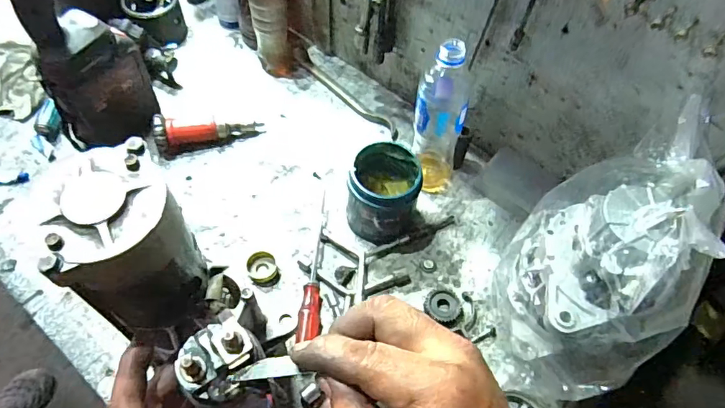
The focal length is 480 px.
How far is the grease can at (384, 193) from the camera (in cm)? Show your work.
Opposite edges: (384, 141), (384, 244)
Physical size parallel to the image plane ≈ 13.0 cm
Size in pixels = 244 - 141 = 103 px
Depth = focal length · physical size / size in pixels = 480 · 13.0 / 103 = 60.6 cm
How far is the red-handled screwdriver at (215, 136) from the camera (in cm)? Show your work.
Opposite edges: (153, 123), (264, 131)
Physical size parallel to the image plane ≈ 16.0 cm
Size in pixels = √((264 - 153)² + (131 - 123)²) = 111 px
Depth = focal length · physical size / size in pixels = 480 · 16.0 / 111 = 69.2 cm
